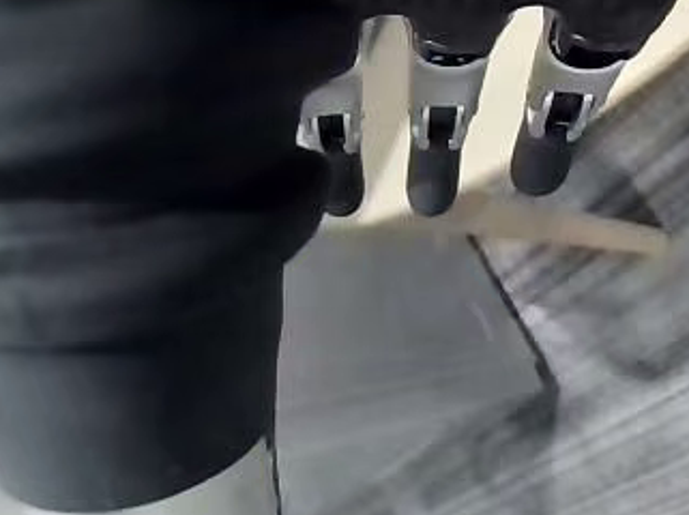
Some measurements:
depth of pixel <672, 374> (metres) = 0.57
farther of pixel <526, 440> and pixel <389, 346> = pixel <526, 440>
pixel <232, 453> depth (from camera) (metres) = 0.07
pixel <464, 48> distance to camera (metres) = 0.14
